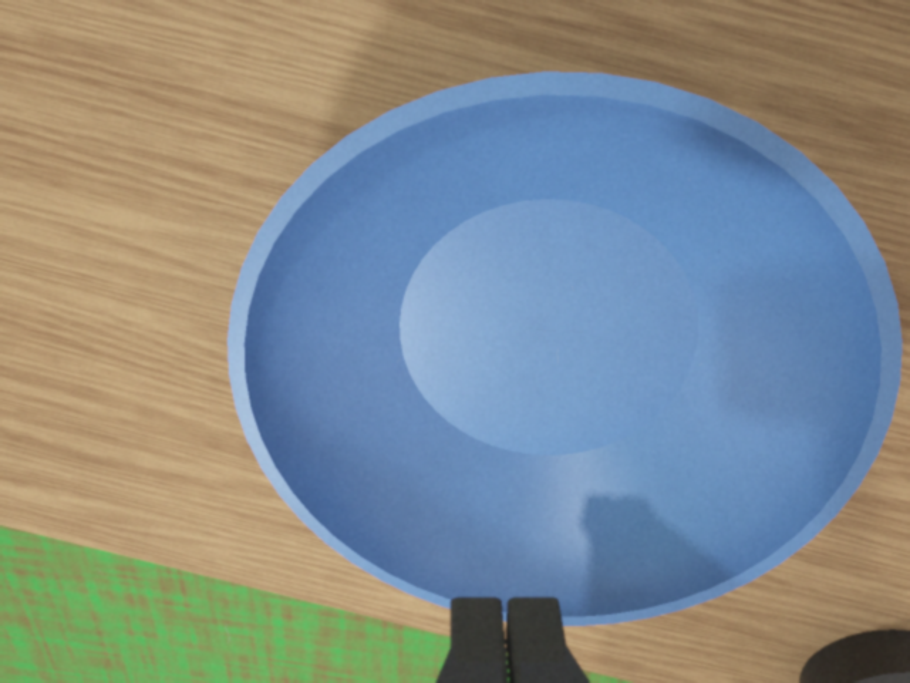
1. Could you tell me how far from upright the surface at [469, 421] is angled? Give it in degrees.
90
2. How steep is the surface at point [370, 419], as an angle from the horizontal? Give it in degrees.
39
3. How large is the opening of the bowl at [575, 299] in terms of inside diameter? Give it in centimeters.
16.8
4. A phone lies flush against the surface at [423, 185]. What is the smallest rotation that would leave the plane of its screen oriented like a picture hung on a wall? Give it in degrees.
49
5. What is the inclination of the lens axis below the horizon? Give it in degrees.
58
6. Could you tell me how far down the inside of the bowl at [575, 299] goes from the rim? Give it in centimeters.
3.9
